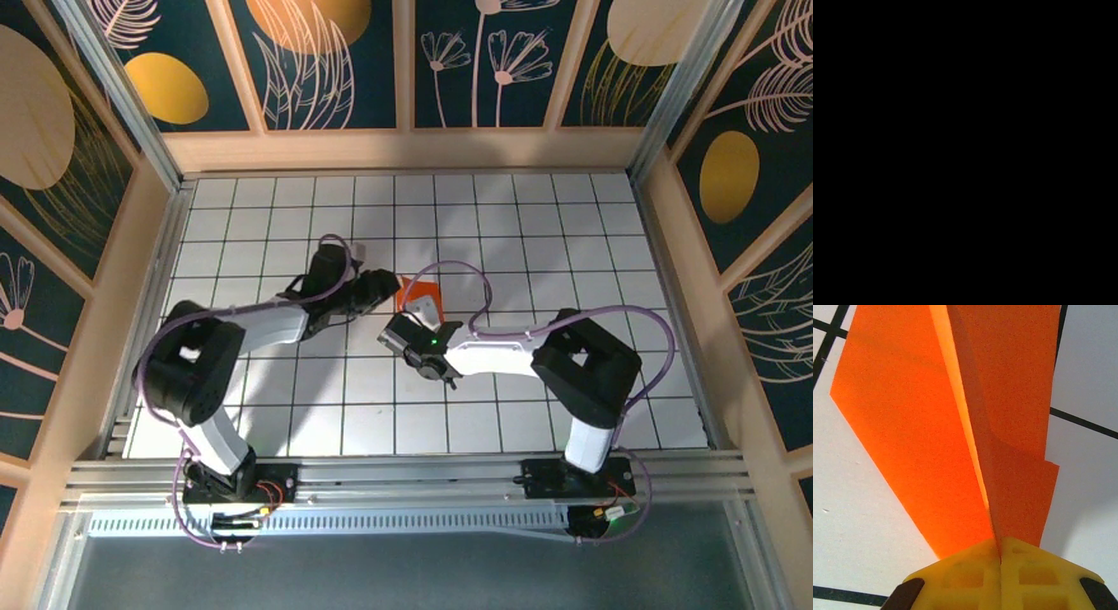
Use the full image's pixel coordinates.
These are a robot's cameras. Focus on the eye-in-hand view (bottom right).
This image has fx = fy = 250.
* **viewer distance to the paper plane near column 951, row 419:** 0.113 m.
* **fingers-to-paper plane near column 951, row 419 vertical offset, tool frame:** 0.038 m up.
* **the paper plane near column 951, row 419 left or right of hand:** Left.
